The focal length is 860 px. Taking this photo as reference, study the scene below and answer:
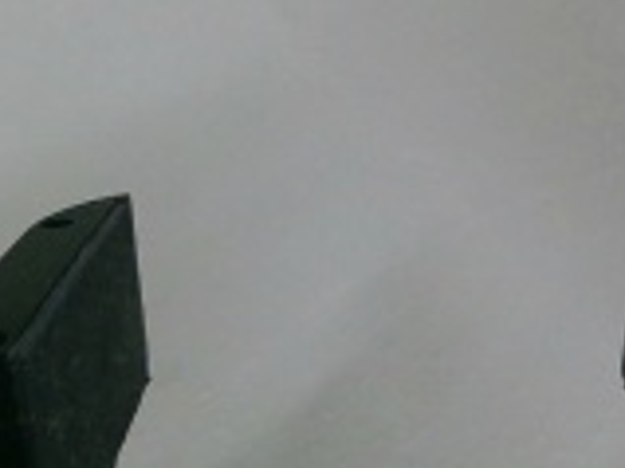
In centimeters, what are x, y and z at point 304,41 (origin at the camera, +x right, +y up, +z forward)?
(-0.2, 4.5, 20.2)

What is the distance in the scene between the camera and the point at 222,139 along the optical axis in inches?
7.21

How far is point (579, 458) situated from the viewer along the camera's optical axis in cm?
14.6

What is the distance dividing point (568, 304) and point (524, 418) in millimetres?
27

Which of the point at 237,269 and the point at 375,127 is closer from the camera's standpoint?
the point at 237,269

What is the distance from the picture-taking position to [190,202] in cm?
17.3

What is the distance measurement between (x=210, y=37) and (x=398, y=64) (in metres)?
0.044

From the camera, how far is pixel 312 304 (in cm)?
16.1

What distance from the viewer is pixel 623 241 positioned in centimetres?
17.4

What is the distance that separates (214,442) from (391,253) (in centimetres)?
5.1

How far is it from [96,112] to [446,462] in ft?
0.340

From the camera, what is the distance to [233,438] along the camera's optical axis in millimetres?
144

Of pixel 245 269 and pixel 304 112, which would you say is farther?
pixel 304 112

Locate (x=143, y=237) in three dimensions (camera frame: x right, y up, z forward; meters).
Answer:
(-0.033, -0.001, 0.167)

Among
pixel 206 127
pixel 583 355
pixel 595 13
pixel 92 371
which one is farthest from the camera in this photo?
pixel 595 13

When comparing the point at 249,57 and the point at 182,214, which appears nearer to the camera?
the point at 182,214

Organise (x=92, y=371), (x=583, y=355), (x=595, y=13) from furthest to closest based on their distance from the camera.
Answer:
(x=595, y=13)
(x=583, y=355)
(x=92, y=371)

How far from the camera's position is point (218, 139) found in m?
0.183

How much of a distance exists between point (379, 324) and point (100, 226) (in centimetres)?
7.4

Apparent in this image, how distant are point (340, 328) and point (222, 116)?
0.188 ft

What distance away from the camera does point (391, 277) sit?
0.165 m

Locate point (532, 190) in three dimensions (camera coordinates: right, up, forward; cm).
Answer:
(4.7, 0.9, 18.0)

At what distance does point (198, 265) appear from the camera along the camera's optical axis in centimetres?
16.4
